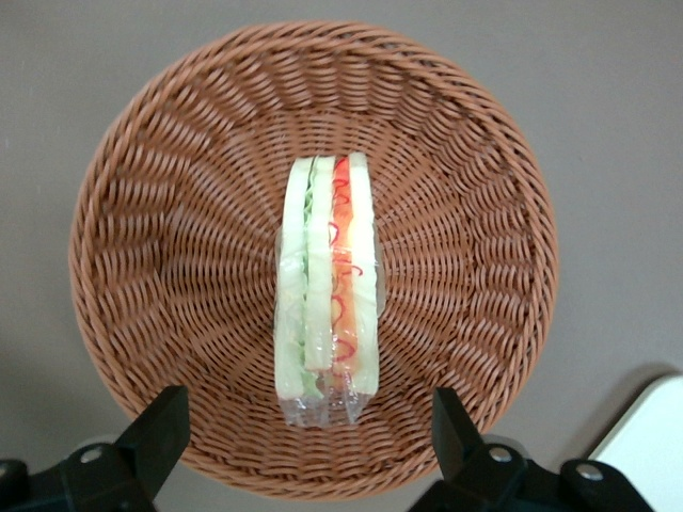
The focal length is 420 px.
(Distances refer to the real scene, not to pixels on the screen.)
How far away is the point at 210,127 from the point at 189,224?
0.217 ft

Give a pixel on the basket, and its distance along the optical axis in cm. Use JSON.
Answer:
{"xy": [160, 213], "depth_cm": 27.9}

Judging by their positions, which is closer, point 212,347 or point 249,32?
point 249,32

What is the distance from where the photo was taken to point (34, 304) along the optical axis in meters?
0.298

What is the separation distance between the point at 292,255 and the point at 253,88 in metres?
0.113

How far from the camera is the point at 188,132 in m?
0.259

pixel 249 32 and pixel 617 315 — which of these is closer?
pixel 249 32

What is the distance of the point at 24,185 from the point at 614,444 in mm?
482

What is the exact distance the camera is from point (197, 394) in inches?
11.24

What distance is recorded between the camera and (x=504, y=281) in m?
0.269

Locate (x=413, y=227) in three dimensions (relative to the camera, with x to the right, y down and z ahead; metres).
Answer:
(0.047, -0.023, 0.282)

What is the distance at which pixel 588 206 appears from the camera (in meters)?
0.304

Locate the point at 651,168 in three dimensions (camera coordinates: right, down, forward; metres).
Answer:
(0.226, -0.069, 0.303)

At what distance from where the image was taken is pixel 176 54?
0.919 feet

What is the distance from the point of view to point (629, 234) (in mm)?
308

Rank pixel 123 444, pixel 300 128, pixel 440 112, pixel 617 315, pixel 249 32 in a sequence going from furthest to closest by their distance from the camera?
pixel 617 315 → pixel 300 128 → pixel 440 112 → pixel 249 32 → pixel 123 444

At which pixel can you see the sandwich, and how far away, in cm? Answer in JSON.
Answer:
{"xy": [326, 289], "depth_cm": 19.9}

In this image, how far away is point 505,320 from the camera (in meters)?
0.267

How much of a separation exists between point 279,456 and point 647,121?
1.159 ft
